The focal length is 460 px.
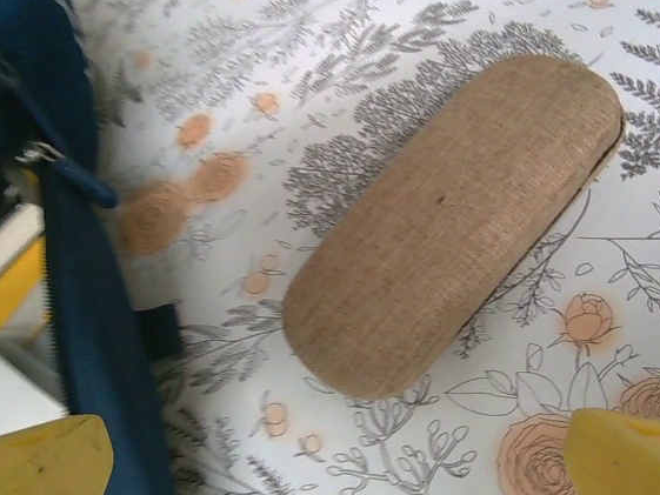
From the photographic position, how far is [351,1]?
270 mm

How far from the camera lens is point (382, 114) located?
23.3 centimetres

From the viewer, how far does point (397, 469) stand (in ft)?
0.556

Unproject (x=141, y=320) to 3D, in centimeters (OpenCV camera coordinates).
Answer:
(-8.6, 3.3, 20.9)

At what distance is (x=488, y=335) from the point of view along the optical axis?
179 mm

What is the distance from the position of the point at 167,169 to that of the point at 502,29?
0.192m

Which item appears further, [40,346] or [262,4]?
[262,4]

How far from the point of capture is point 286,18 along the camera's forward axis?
280mm

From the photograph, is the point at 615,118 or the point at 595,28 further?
the point at 595,28

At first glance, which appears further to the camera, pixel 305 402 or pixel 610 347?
pixel 305 402

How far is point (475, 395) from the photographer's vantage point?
17.2cm

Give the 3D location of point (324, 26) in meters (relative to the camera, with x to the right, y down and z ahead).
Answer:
(-0.003, -0.128, 0.268)

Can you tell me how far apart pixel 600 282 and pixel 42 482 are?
7.23 inches

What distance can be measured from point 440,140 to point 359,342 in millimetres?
82

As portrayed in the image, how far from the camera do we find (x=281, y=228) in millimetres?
224

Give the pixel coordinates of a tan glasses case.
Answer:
[458, 219]

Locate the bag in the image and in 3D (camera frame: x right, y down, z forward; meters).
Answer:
(81, 329), at (-0.088, 0.029, 0.161)

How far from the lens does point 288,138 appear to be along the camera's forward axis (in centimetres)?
24.4

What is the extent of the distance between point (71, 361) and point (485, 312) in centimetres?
15.4
